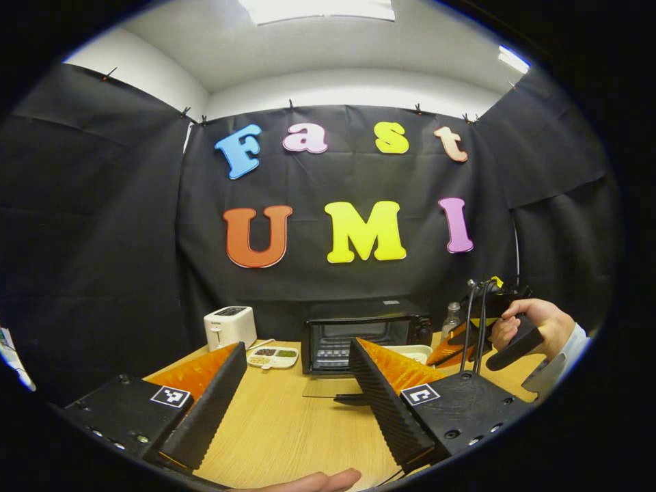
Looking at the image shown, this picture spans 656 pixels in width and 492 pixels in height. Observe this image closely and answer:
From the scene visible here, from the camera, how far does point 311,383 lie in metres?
0.464

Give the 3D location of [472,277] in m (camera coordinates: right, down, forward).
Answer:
(0.703, 0.165, 0.876)

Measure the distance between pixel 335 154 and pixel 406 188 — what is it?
38.0 cm

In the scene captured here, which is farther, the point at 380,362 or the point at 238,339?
the point at 238,339

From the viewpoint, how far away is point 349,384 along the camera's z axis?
45.3 centimetres

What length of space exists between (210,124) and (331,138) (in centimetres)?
70.5

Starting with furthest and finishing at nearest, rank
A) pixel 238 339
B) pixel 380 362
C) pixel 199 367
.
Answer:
1. pixel 238 339
2. pixel 380 362
3. pixel 199 367

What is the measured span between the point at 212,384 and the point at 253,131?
3.975 feet

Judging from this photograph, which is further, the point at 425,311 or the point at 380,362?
the point at 425,311

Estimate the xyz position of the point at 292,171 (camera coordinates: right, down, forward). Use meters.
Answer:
(-0.154, -0.391, 0.948)

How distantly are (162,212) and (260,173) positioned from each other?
1.628 feet

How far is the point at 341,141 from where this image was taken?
0.986m

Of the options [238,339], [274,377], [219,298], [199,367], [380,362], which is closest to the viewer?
[199,367]

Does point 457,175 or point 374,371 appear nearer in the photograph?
point 374,371

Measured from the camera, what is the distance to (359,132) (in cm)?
99.3

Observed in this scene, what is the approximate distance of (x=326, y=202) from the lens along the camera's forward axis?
0.940 meters

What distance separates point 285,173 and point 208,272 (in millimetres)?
622

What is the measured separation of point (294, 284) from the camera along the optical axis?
859mm

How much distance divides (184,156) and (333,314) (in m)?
1.081

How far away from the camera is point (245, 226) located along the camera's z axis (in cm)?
87.7

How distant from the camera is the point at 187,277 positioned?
0.834m

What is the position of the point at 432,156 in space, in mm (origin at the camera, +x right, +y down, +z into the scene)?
(546, -513, 938)

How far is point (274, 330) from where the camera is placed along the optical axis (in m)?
0.835
